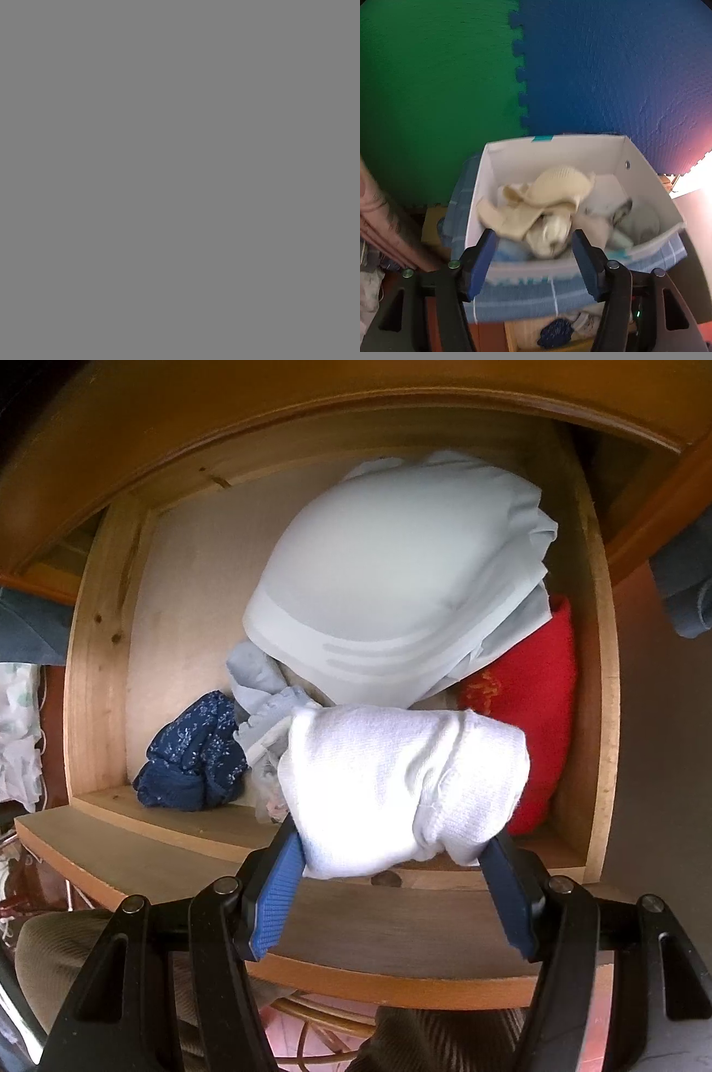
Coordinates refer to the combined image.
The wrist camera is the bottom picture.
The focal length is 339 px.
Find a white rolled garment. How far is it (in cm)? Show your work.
Position in the image: (401, 790)
Endpoints: (403, 709), (405, 862)
Apparent size = sqrt((405 - 403)^2 + (862 - 709)^2) = 153 px
Actual size: about 4.4 cm
Distance from the camera = focal length * actual size / apparent size = 339 * 4.4 / 153 = 9.7 cm
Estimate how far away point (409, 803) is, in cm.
8.9
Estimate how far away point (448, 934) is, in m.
0.112
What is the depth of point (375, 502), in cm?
13.3
